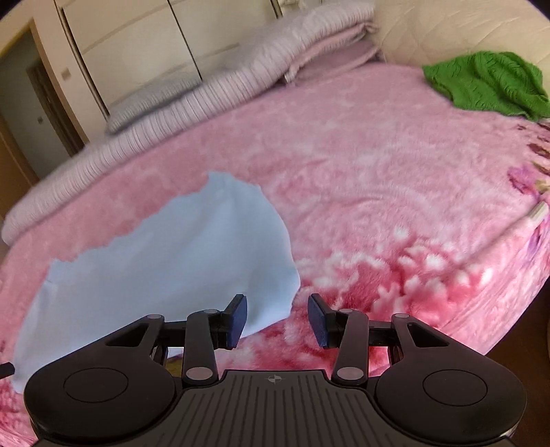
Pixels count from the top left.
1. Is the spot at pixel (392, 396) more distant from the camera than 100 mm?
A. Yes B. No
B.
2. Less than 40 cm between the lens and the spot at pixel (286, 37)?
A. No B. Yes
A.
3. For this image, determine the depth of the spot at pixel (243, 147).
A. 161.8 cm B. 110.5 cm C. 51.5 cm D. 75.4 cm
C.
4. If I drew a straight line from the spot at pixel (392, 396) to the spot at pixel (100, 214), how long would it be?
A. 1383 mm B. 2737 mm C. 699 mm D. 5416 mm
C.
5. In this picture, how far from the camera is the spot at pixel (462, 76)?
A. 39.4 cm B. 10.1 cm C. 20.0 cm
A.
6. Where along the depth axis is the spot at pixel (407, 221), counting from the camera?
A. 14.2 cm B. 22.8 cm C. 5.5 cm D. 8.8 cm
B.
